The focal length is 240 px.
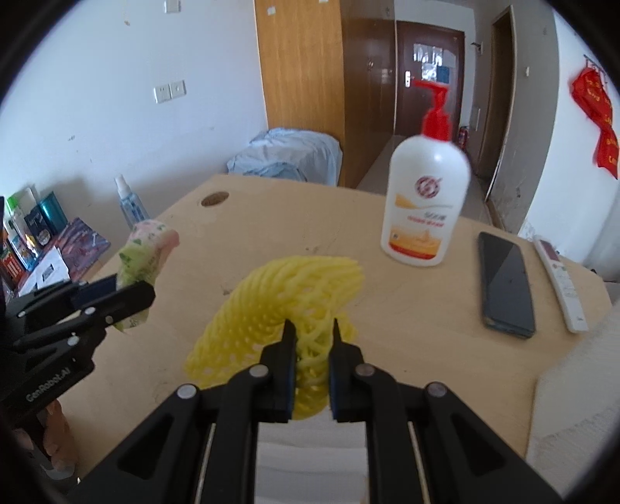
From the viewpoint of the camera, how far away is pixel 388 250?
26.8 centimetres

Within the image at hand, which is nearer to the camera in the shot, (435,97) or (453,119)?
(435,97)

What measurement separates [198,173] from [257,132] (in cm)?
57.3

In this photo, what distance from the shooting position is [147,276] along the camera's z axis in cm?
13.0

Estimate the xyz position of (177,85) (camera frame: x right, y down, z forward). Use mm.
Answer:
(-651, -870, 771)

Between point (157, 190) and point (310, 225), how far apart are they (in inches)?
39.56

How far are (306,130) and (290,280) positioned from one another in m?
1.614

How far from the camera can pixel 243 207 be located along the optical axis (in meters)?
0.384

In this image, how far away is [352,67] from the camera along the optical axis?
112.8cm

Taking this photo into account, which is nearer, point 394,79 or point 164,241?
point 164,241

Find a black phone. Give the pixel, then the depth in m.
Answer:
[504, 283], 0.215 m

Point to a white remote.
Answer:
(560,287)

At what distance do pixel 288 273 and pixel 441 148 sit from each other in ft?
0.571

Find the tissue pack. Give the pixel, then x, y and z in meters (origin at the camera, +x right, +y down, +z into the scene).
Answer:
[145,252], at (-0.105, -0.007, 0.125)

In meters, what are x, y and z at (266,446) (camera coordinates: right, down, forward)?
(-0.034, 0.139, 0.140)

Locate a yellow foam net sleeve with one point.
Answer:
[279,302]

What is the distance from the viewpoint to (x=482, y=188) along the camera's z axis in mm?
1950

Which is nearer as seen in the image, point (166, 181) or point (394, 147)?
point (166, 181)

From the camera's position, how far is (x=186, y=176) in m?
1.076

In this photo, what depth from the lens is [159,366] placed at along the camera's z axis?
188mm

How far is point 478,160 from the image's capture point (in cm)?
205.7
